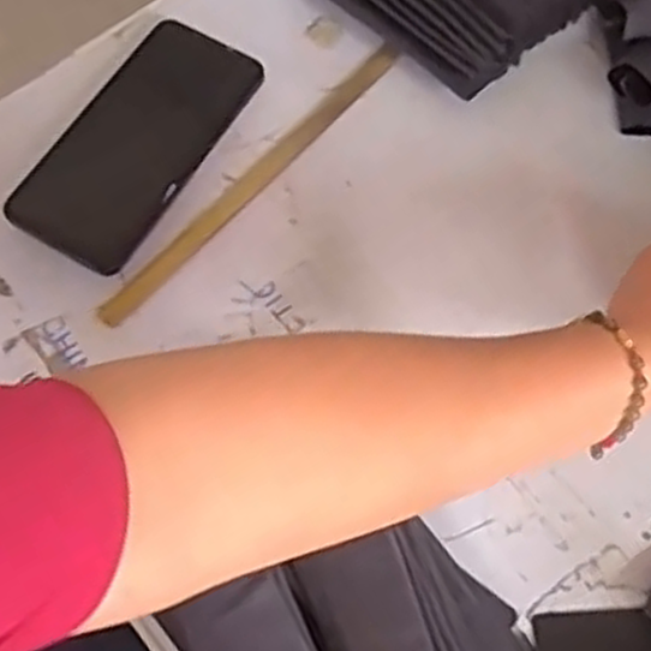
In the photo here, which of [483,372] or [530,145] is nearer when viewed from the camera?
[483,372]

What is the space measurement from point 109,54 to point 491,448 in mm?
375

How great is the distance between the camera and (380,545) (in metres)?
0.424

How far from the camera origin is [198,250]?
0.549 m

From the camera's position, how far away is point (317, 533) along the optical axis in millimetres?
341

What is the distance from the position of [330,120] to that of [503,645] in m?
0.314

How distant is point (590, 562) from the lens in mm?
486

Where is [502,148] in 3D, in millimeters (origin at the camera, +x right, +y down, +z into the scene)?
(108, -109, 572)

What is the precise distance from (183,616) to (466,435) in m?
0.165

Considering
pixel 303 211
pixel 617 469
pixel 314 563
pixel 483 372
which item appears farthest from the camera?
pixel 303 211

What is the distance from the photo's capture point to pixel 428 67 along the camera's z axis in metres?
0.583

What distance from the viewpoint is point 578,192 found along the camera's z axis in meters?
0.592

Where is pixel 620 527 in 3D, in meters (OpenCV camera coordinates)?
(0.153, 0.105, 0.490)

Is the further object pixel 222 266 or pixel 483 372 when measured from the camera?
pixel 222 266

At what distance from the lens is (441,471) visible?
0.352 metres

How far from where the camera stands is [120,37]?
0.605 meters

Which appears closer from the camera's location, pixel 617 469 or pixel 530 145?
pixel 617 469

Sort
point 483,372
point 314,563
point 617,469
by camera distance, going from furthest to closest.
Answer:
point 617,469, point 314,563, point 483,372

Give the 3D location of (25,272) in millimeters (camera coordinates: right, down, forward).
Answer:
(-171, -31, 551)

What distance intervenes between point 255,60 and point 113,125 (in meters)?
0.095

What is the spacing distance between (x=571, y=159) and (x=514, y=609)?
273 mm

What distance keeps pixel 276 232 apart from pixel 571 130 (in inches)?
7.52

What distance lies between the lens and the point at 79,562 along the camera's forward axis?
10.95 inches
